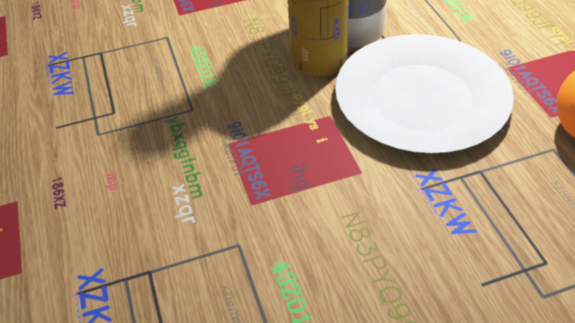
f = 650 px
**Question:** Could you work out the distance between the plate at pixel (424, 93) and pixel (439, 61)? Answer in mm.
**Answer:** 53 mm.

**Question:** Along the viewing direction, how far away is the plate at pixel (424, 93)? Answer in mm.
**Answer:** 672 mm.

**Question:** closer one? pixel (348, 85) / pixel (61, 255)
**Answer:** Pixel (61, 255).

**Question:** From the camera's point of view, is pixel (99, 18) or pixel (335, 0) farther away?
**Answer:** Pixel (99, 18).

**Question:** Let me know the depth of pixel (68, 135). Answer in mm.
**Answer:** 662 mm.

